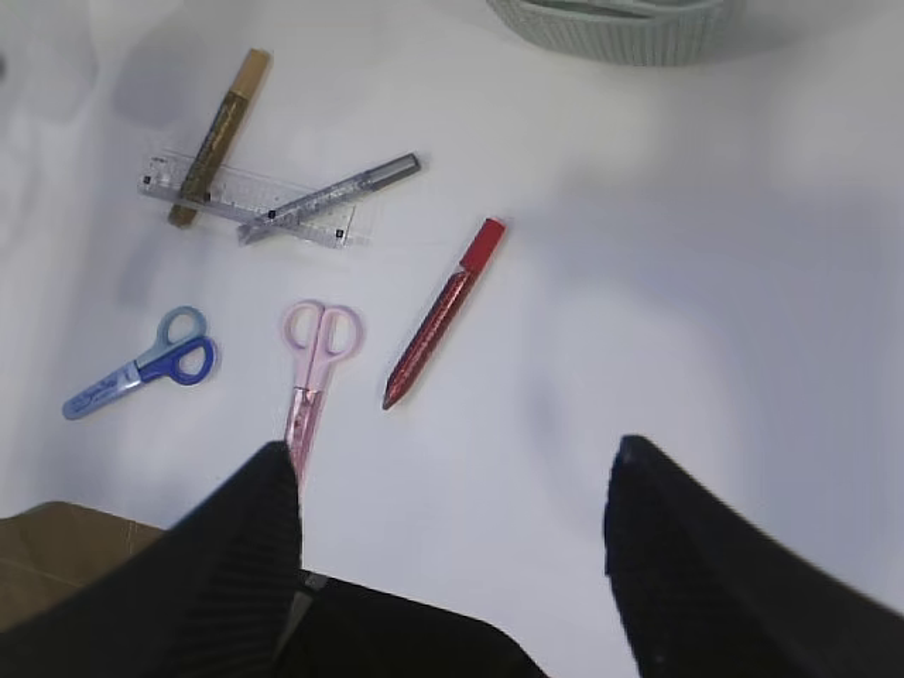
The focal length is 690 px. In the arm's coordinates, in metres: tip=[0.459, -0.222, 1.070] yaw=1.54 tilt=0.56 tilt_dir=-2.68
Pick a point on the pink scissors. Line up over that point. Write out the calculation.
Pink scissors: at (314, 360)
Going straight down, the gripper lands at: (580, 383)
Gap right in the picture ≈ -0.166 m
Gap up in the picture ≈ 0.013 m
Picture right, in the arm's axes = (cos(yaw), sin(yaw)) = (cos(1.54), sin(1.54)) = (0.031, 1.000)
Picture up, in the arm's axes = (-sin(yaw), cos(yaw)) = (-1.000, 0.031)
Move = gap right * picture right + gap up * picture up = -0.166 * (0.031, 1.000) + 0.013 * (-1.000, 0.031) = (-0.018, -0.166) m
Goal = tip + move = (0.459, -0.222) + (-0.018, -0.166) = (0.441, -0.388) m
Distance to move = sqrt((-0.018)^2 + (-0.166)^2) = 0.167 m
Lined up already (within 0.02 m)? 0.167 >= 0.02, so no
